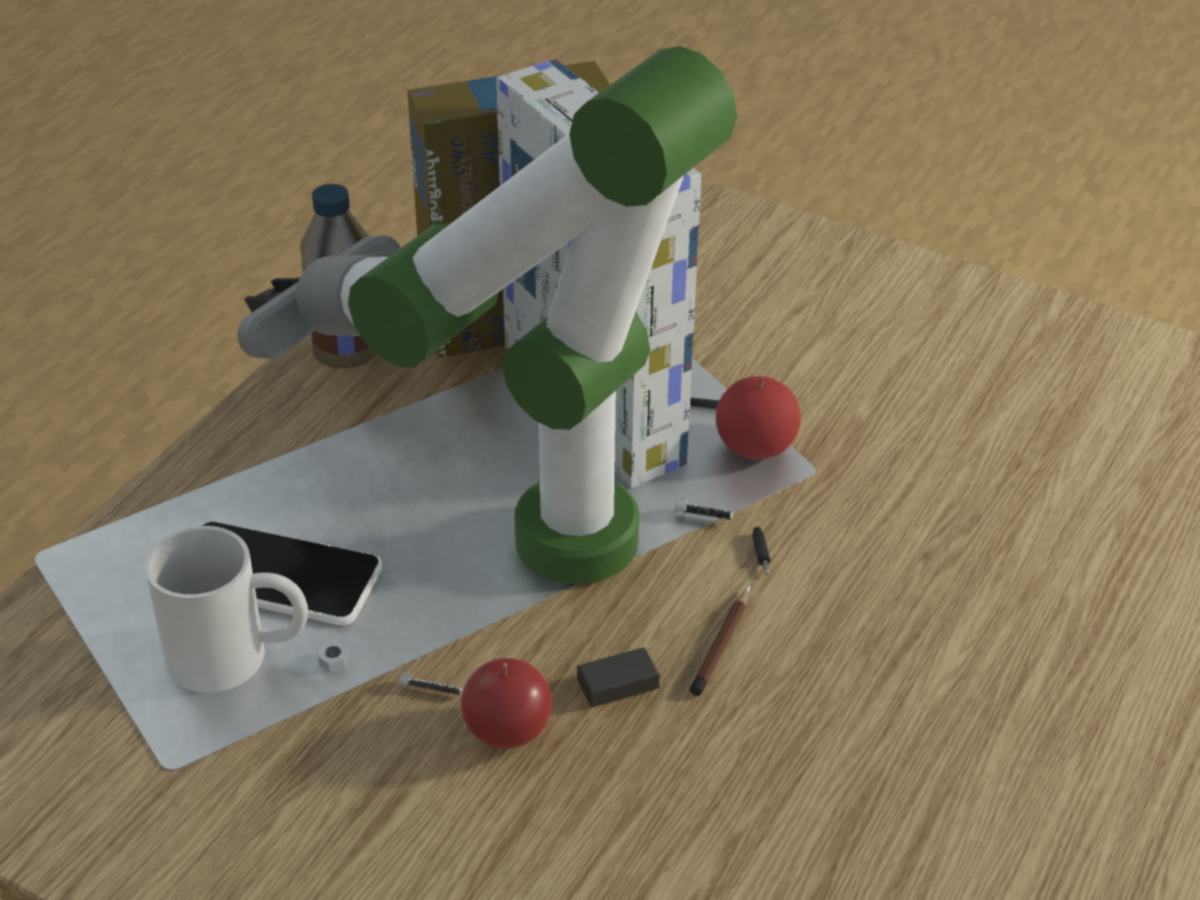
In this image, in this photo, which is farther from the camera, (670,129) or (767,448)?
(767,448)

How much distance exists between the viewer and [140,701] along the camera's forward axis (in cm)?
133.1

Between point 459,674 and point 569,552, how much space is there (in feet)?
0.408

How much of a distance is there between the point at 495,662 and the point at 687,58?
1.399 feet

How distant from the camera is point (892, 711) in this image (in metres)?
1.331

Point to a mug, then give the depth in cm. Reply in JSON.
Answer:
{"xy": [217, 620], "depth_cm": 129.5}

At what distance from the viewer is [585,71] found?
5.058 feet

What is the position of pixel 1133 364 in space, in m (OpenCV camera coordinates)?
(0.462, -0.074, 1.633)

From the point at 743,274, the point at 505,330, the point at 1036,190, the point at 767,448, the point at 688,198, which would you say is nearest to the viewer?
the point at 688,198

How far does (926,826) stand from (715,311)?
58.3 cm

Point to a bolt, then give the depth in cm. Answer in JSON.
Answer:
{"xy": [699, 510], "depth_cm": 147.1}

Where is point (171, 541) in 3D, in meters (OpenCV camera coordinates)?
(-0.301, 0.064, 1.322)

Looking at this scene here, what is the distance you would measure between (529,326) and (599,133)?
0.426m

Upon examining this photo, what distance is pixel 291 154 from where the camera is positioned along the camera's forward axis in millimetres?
3358

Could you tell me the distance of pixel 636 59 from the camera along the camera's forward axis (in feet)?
11.887

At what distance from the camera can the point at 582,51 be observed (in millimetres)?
3645

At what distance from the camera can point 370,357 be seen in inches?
64.08

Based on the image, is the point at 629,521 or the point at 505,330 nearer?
the point at 629,521

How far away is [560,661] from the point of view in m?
1.365
